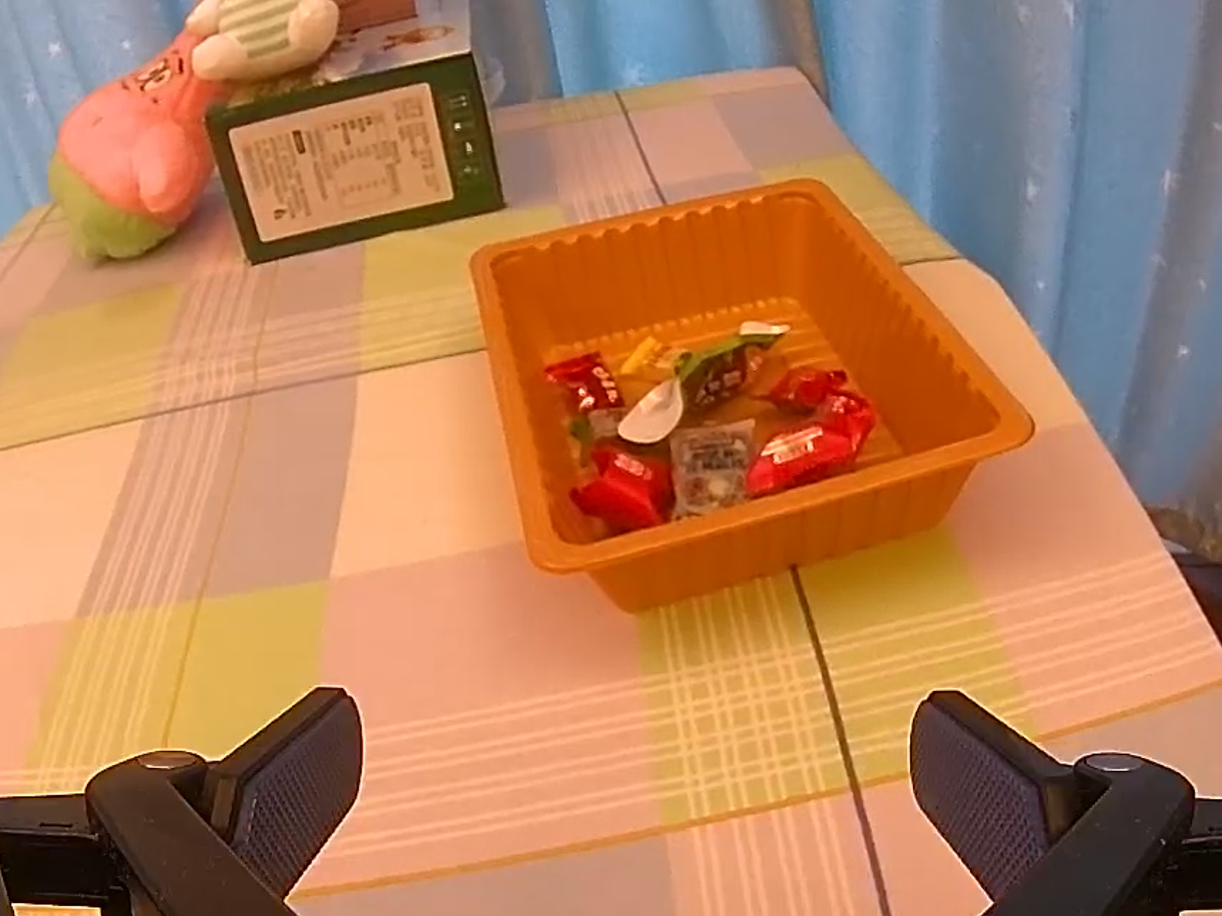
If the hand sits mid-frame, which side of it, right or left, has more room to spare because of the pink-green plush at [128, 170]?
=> right
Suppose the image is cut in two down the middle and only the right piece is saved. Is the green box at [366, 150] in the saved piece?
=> no
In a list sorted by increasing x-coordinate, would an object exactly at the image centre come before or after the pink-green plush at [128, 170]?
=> after
